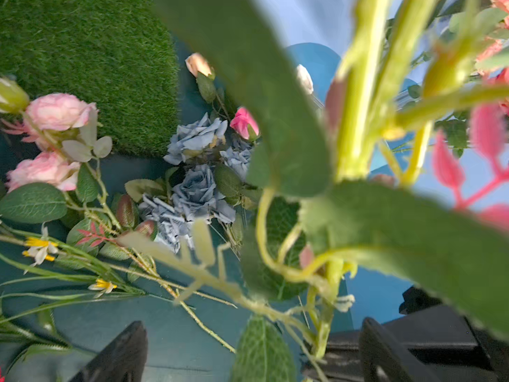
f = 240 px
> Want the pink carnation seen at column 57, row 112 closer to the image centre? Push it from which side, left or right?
Left.
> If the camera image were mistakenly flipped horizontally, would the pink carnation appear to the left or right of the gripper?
Right.
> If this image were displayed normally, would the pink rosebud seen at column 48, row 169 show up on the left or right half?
Left.
